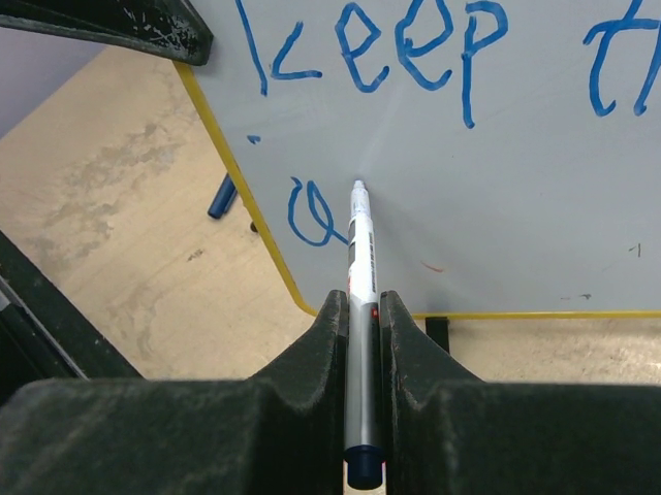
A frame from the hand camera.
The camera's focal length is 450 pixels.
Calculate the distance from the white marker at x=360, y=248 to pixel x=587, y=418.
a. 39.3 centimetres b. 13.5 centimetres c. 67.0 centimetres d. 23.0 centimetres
b. 13.5 centimetres
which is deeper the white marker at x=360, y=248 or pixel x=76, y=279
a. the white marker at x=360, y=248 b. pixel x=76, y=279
b. pixel x=76, y=279
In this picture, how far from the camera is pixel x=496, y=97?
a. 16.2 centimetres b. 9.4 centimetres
a. 16.2 centimetres
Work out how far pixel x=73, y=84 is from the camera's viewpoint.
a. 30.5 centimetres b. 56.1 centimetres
b. 56.1 centimetres
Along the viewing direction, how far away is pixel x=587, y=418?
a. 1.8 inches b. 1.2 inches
b. 1.2 inches
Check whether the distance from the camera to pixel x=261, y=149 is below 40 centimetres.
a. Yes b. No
a. Yes
